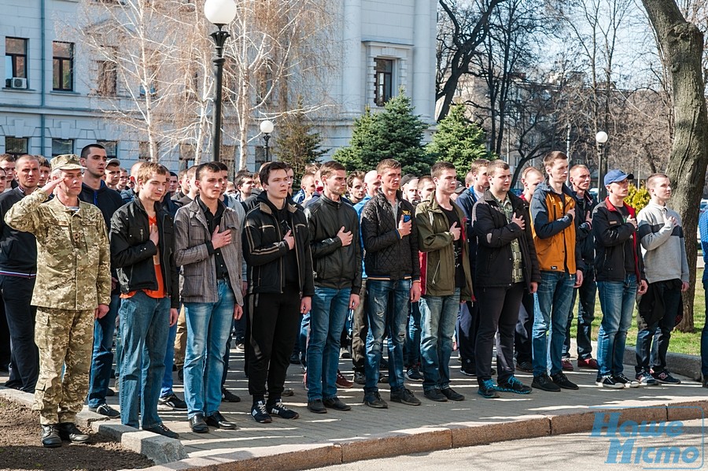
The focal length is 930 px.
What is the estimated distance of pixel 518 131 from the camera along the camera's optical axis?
59.8m

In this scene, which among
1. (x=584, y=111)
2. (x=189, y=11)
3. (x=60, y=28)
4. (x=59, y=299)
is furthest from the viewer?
(x=584, y=111)

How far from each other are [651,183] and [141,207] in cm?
631

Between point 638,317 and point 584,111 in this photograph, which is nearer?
point 638,317

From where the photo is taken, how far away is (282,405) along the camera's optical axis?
8891mm

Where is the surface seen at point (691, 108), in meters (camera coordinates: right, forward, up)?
(5.00, 13.78, 1.88)

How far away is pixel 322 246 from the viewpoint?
898 centimetres

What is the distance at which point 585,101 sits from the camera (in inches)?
1914

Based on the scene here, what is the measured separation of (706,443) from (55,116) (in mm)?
38711

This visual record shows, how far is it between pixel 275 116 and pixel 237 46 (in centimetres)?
447

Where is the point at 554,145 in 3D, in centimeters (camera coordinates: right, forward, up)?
(1269, 5881, 569)

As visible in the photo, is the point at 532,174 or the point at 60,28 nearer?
the point at 532,174

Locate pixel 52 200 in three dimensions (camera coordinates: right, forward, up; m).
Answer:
(-2.45, 7.55, 0.28)

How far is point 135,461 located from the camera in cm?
699

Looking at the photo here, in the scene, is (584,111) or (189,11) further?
(584,111)

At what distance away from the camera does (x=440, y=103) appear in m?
67.2

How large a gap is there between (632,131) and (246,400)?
116 ft

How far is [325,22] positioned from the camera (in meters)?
34.7

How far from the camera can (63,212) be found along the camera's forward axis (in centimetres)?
747

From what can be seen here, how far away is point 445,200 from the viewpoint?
32.4 feet

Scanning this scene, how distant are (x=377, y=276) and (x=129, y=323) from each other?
8.95 ft

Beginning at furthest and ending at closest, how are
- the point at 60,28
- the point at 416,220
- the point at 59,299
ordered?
1. the point at 60,28
2. the point at 416,220
3. the point at 59,299

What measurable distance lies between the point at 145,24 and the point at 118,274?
28660 mm
